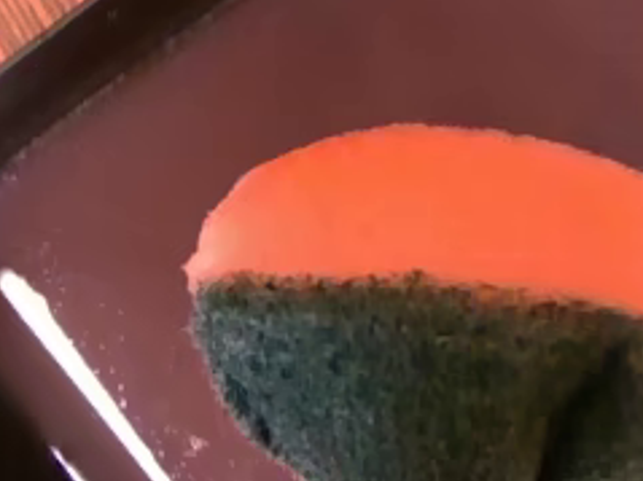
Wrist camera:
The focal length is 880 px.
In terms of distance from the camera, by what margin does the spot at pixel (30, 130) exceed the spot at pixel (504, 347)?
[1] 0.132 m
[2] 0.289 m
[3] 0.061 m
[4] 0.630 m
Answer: [1]
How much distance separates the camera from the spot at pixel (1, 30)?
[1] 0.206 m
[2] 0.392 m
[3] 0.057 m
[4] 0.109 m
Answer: [1]
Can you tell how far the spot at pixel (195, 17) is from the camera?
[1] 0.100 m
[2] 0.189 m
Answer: [2]
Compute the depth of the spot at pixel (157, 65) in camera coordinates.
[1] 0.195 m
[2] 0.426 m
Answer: [1]
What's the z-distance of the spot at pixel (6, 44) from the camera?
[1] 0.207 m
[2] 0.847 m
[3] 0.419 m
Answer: [1]
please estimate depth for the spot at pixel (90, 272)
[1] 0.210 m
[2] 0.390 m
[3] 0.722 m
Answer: [1]
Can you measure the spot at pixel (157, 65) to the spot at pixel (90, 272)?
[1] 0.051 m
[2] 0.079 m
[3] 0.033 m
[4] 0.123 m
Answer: [1]
